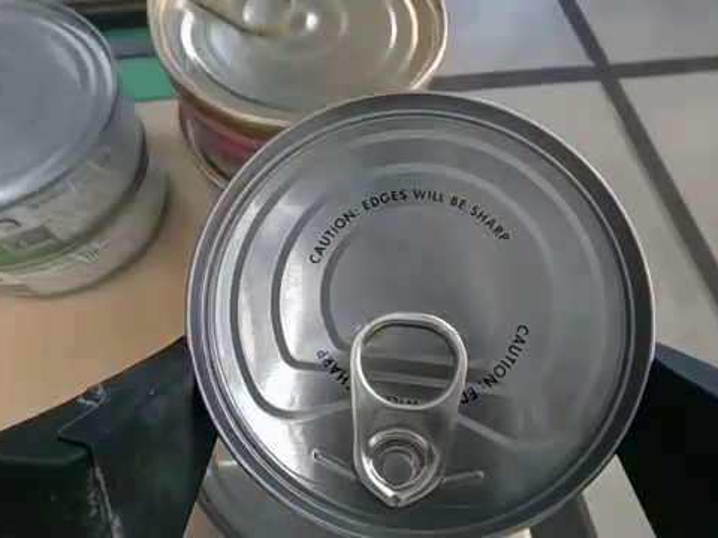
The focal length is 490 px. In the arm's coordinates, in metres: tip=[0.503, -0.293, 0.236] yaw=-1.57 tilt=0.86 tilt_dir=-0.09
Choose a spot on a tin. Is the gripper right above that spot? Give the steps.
Tin: at (419, 323)
Going straight down, the gripper lands at: (421, 352)
Error right in the picture: about -0.004 m
Error up in the picture: about 0.000 m
Picture right, in the arm's axes = (cos(yaw), sin(yaw)) = (cos(-1.57), sin(-1.57)) = (0.001, -1.000)
Picture up, in the arm's axes = (-sin(yaw), cos(yaw)) = (1.000, 0.001)
Move = error right * picture right + error up * picture up = -0.004 * (0.001, -1.000) + 0.000 * (1.000, 0.001) = (0.000, 0.004) m
Target = tip + move = (0.503, -0.293) + (0.000, 0.004) = (0.503, -0.289) m
Distance to move = sqrt(0.000^2 + 0.004^2) = 0.004 m
Lined up (within 0.02 m)? 0.004 < 0.02, so yes
